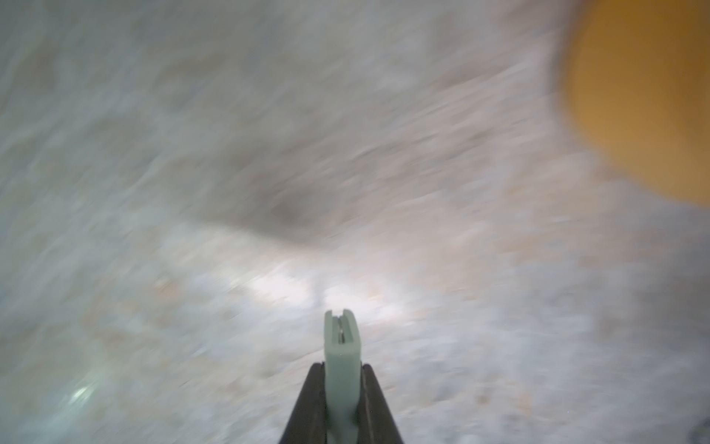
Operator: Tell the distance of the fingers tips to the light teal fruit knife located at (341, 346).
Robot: 1.2 inches
